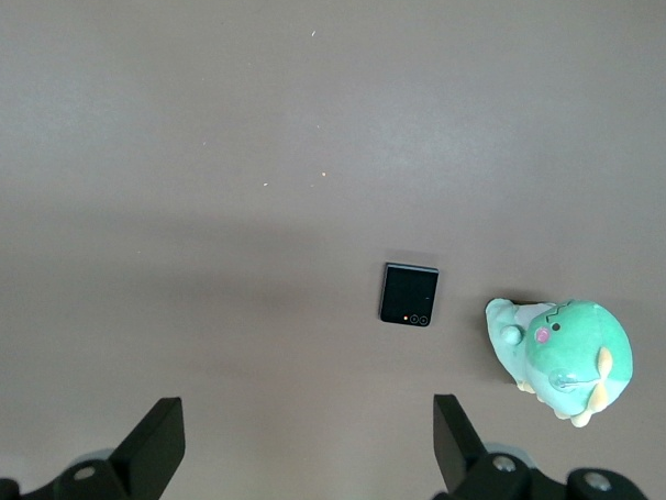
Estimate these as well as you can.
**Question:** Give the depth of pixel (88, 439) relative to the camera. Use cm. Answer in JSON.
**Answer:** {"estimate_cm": 65.1}

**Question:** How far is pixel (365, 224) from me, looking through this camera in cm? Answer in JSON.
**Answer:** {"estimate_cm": 58.3}

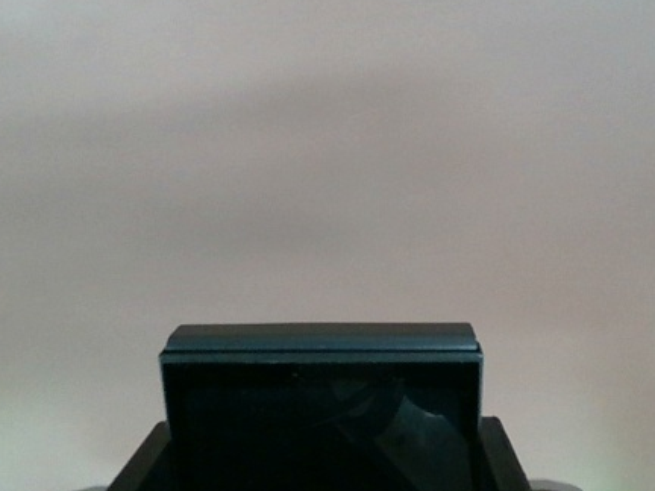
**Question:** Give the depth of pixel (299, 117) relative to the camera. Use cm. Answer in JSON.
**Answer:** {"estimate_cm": 44.9}

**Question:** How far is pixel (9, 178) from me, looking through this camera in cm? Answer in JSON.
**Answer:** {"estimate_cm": 52.2}

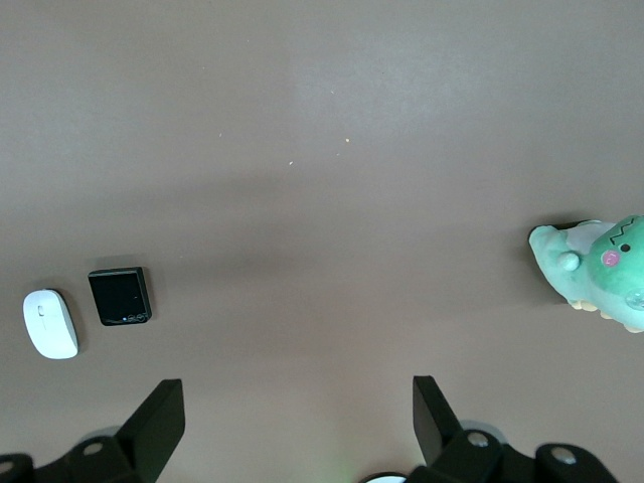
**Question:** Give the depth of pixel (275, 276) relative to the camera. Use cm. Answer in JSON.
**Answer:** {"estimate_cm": 56.2}

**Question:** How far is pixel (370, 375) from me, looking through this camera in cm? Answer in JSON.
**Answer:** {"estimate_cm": 60.9}

